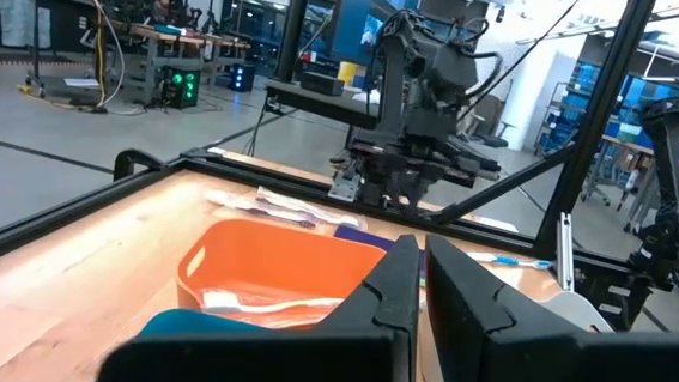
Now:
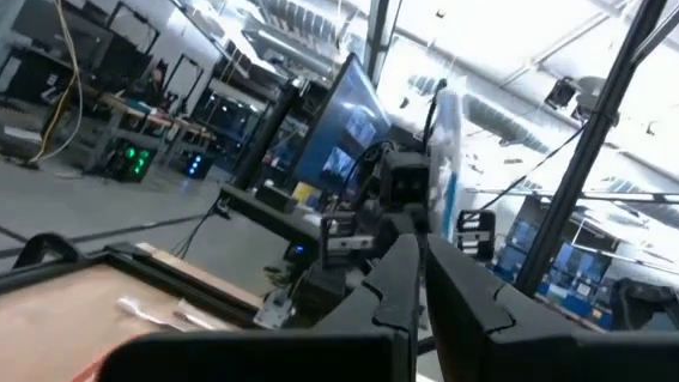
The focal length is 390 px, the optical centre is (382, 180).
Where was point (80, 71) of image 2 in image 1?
[102, 6]
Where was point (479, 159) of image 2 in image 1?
[527, 4]
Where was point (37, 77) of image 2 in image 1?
[69, 23]
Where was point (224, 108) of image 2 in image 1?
[249, 13]
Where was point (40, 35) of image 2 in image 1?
out of view
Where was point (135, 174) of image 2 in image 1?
[189, 98]
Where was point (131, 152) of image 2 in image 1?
[178, 78]
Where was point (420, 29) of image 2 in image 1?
out of view
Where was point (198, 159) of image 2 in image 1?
[240, 72]
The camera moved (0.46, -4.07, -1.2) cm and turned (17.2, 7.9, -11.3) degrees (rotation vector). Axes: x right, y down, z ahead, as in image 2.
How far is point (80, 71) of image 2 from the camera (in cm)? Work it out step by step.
Same point in image 1: (102, 6)
Lens distortion: small
Without the rotation = (102, 6) rotated by (-17.2, -7.9, 11.3) degrees = (78, 67)
Parallax in y = 67 - 71 = -4 px, too small to triangulate
Estimated depth ≈ 351.7 cm
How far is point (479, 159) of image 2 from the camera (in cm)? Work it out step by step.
Same point in image 1: (527, 4)
Lens distortion: small
Without the rotation = (527, 4) rotated by (-17.2, -7.9, 11.3) degrees = (477, 158)
Parallax in x = 477 - 479 = -2 px, too small to triangulate
Estimated depth ≈ 473.0 cm
